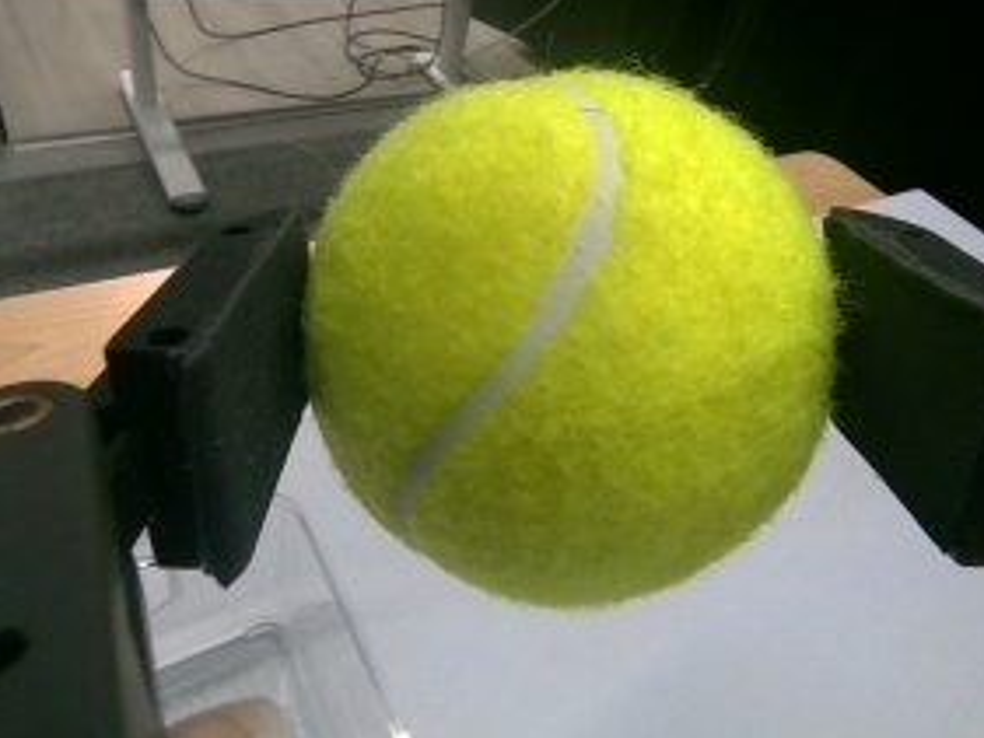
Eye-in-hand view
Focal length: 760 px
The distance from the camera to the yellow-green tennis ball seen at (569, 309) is 6.9cm.
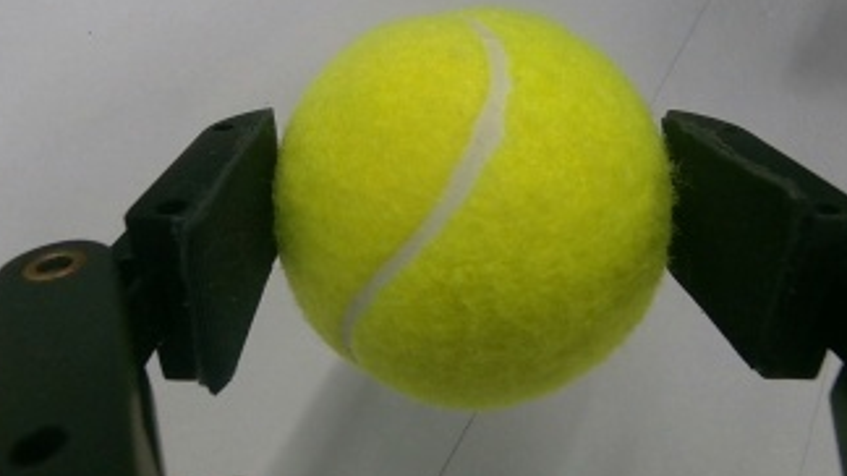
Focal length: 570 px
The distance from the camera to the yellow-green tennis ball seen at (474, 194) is 6.8cm.
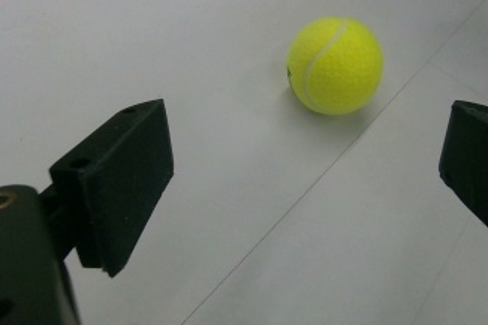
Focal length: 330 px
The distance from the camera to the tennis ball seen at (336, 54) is 19.9cm.
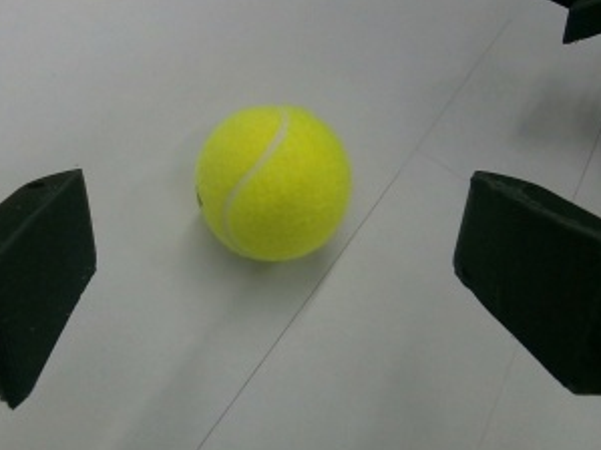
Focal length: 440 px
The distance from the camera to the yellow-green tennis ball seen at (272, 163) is 16.1cm.
